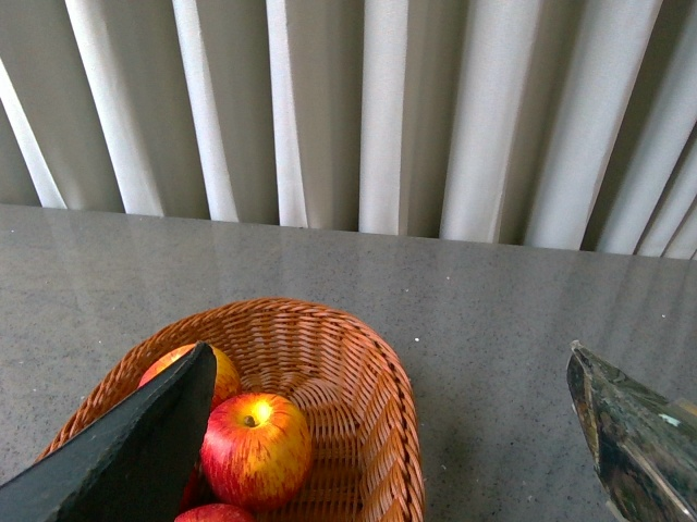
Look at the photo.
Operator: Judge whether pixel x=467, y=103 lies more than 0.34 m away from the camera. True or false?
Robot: True.
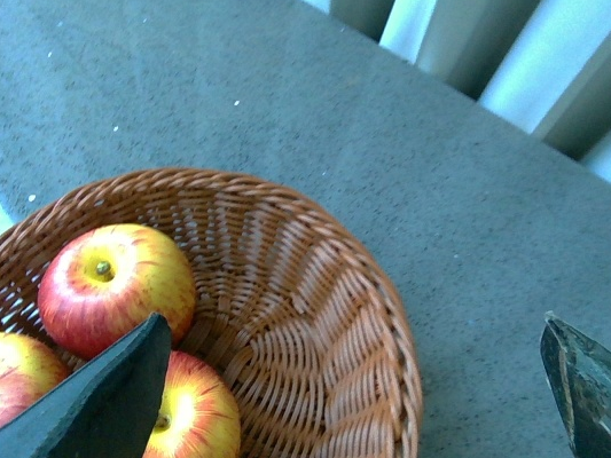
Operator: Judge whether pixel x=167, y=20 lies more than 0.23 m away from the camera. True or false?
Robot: True.
